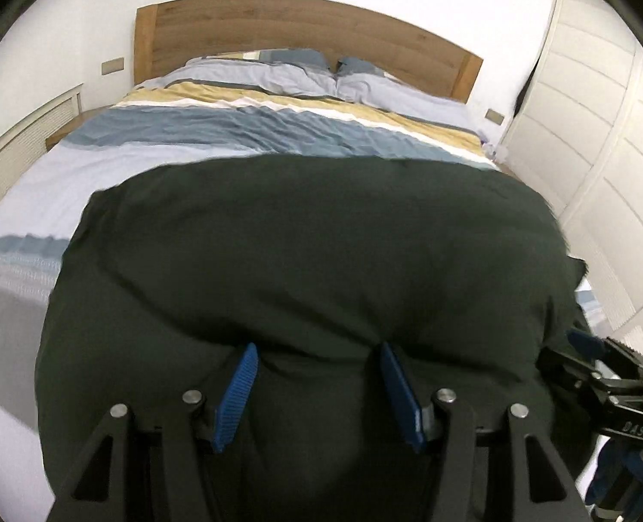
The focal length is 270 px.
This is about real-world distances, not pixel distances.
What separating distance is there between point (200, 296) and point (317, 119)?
72.9 centimetres

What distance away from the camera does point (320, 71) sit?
91.8cm

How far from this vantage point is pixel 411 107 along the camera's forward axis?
951 millimetres

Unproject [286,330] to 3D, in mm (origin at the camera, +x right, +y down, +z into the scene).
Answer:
(-15, 29, 108)

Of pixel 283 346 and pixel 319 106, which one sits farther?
pixel 319 106

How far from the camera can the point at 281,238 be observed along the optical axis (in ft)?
0.382

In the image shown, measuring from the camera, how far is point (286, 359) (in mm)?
110

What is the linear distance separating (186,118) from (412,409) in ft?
2.593

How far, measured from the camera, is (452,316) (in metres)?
0.105

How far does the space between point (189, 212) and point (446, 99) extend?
1407mm

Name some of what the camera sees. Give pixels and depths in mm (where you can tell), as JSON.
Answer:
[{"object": "wooden headboard", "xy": [305, 29]}, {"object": "large dark green-black cloth garment", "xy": [314, 261], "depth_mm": 113}]

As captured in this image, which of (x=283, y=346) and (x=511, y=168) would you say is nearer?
(x=283, y=346)

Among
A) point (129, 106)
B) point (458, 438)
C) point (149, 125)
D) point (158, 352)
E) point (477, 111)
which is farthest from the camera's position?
point (477, 111)

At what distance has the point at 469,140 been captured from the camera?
981 millimetres

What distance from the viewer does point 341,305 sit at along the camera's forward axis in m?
0.110

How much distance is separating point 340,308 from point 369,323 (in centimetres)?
1.4

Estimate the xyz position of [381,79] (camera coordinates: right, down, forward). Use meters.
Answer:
(0.262, -0.799, 0.935)

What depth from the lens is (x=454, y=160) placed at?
2.516ft
